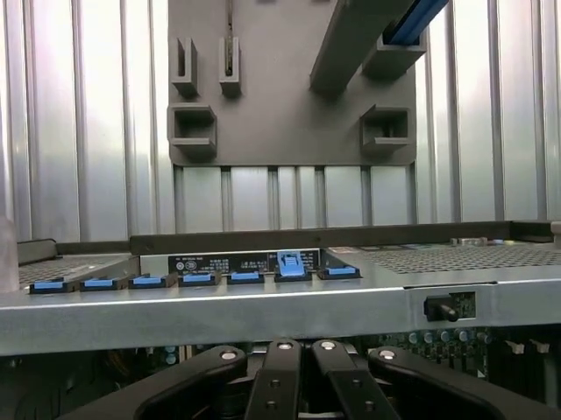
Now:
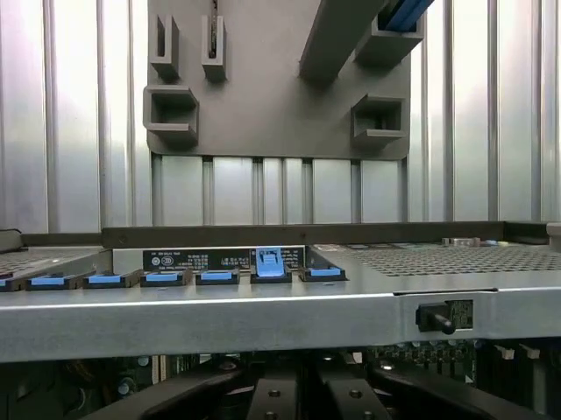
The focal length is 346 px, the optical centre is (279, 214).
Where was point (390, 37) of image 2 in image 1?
[395, 50]
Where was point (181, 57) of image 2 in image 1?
[200, 75]
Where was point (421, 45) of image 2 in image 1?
[424, 56]
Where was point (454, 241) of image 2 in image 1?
[462, 241]
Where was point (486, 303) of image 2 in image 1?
[487, 294]
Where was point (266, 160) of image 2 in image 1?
[280, 169]
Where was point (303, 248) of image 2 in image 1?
[318, 250]
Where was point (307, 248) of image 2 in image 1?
[321, 250]
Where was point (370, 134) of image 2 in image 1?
[378, 142]
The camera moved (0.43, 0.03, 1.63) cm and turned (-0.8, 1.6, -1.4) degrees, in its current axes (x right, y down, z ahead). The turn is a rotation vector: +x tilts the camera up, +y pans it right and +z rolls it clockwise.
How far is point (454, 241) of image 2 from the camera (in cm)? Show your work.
In image 1: (462, 241)
Lens distortion: small
Without the rotation = (462, 241) rotated by (0.8, -1.6, 1.4) degrees = (449, 240)
Disparity in x = 449 − 454 = -5 px, too small to triangulate
Estimated depth ≈ 25.8 cm
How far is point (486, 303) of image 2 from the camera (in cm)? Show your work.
In image 1: (487, 294)
Lens distortion: small
Without the rotation = (487, 294) rotated by (0.8, -1.6, 1.4) degrees = (472, 293)
Disparity in x = 472 − 486 = -14 px
Pixels from centre = 472 − 279 = 193 px
Depth = (focal length × move right − pixels from centre × move ahead) ÷ disparity = (346 × 0.43 − 193 × 1.63) ÷ (-14) = (148.78 − 314.59) ÷ (-14) = -165.81 ÷ (-14) = 11.8 cm
